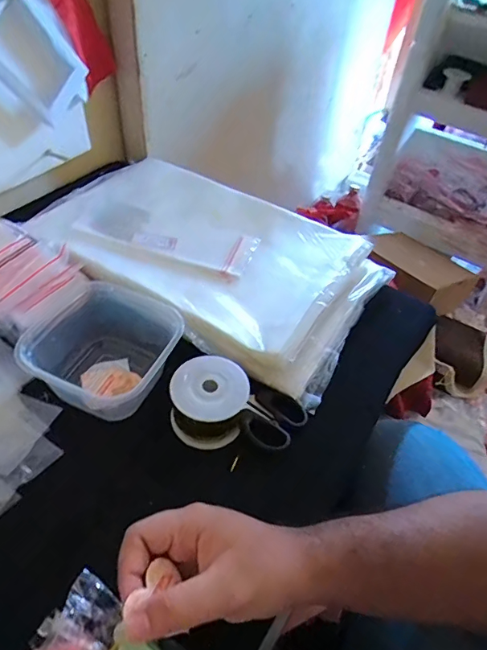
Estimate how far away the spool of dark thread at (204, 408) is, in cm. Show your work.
Opposite edges: (209, 355), (209, 450)
Actual size ≈ 8.5 cm
Apparent size = 450 - 355 = 95 px
Focal length ≈ 460 px
Depth = focal length × actual size / apparent size = 460 × 8.5 / 95 = 41.2 cm
